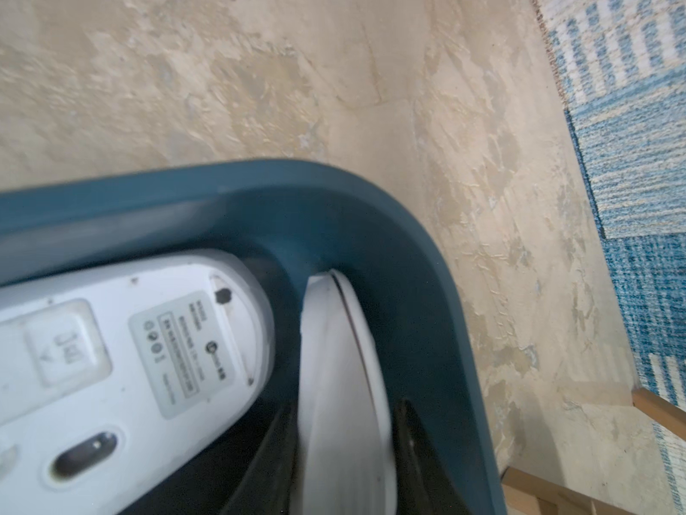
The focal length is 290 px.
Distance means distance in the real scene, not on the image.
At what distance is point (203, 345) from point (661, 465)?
524 mm

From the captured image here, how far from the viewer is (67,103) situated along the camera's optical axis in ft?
0.321

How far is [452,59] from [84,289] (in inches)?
8.47

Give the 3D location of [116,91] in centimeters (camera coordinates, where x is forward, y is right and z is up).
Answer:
(10.4, -8.1, 5.5)

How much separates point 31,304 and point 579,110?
372 millimetres

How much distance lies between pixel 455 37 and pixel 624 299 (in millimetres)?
319

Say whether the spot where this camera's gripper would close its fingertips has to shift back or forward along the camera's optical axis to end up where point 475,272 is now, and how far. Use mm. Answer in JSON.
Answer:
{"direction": "forward", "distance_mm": 93}

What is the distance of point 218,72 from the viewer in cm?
12.0

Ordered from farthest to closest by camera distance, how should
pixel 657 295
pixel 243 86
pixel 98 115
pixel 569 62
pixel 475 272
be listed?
1. pixel 657 295
2. pixel 569 62
3. pixel 475 272
4. pixel 243 86
5. pixel 98 115

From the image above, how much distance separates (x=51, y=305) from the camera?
0.070 m

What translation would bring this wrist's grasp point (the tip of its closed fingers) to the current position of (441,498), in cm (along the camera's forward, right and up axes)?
(-3.7, 1.8, 0.4)

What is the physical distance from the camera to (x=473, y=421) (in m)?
0.087

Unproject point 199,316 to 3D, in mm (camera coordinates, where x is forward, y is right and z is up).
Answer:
(87, -43, -16)

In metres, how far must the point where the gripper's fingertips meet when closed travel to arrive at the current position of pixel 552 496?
0.169

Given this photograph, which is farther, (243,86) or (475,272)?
(475,272)

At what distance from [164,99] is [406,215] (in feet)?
0.333

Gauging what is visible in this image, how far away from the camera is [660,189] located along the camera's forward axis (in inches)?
9.72

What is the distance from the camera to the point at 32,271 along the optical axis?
0.066 metres

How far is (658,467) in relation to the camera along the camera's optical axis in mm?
328

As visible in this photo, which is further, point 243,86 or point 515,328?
point 515,328

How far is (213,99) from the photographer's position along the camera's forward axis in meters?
0.118

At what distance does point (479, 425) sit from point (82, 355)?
11.0 centimetres

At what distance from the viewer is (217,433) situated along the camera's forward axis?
3.56 inches

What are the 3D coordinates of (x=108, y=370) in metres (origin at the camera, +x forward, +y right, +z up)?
(0.075, -0.060, -0.027)

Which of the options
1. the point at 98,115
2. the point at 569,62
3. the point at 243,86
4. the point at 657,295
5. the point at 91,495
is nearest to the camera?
the point at 91,495

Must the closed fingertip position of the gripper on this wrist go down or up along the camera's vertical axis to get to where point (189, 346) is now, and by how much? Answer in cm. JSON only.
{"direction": "up", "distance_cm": 2.6}

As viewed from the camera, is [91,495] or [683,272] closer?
[91,495]
